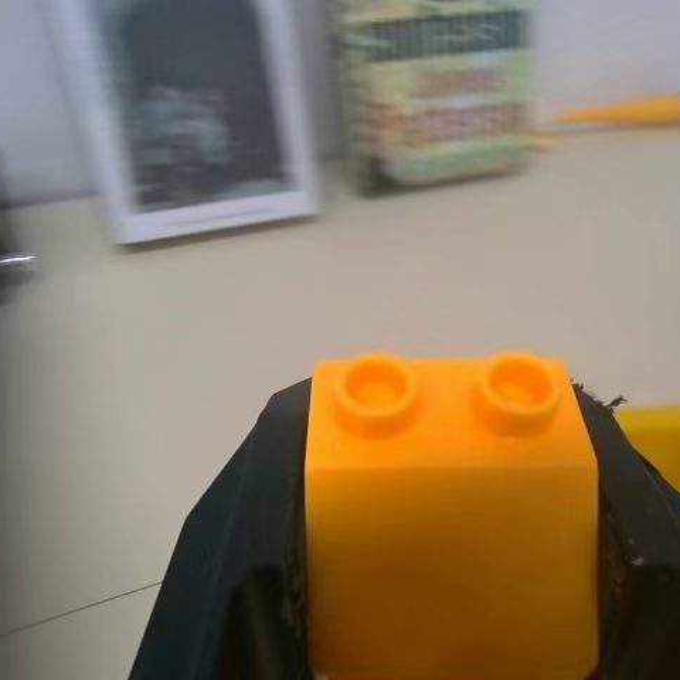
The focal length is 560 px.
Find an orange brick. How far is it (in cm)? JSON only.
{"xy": [451, 471], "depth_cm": 6.4}
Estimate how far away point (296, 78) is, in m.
0.45
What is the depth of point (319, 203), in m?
0.51
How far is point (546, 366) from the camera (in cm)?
7.2
